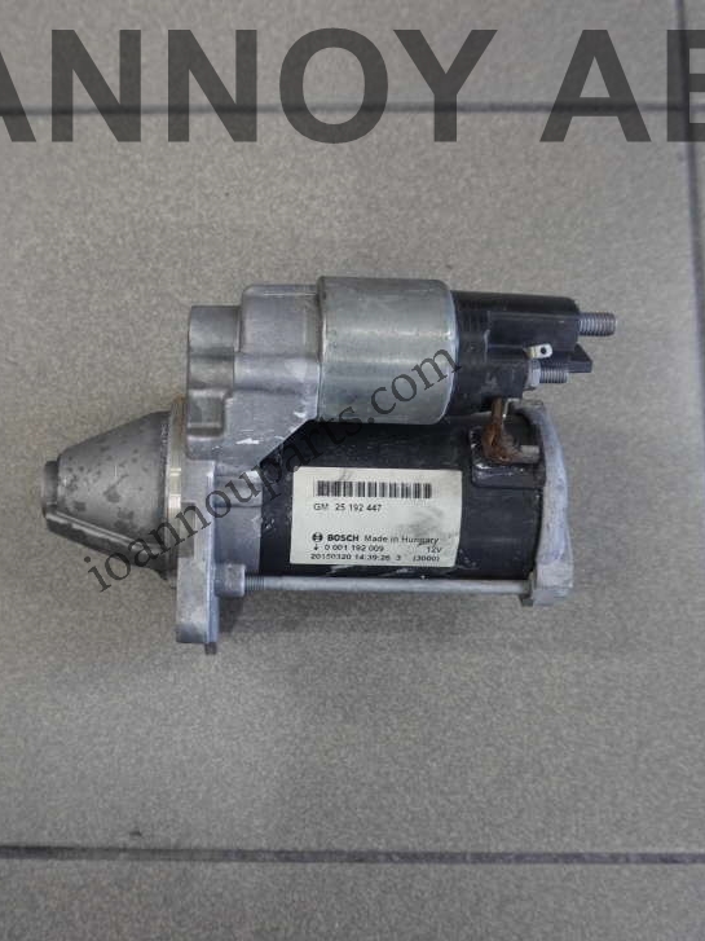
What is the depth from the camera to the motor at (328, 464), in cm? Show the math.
Opposite edges: (40, 507), (556, 432)
Actual size across the view ≈ 18.0 cm
Size in pixels = sqrt((556 - 40)^2 + (507 - 432)^2) = 521 px
Focal length ≈ 950 px
Distance from the camera = focal length * actual size / size in pixels = 950 * 18.0 / 521 = 32.8 cm
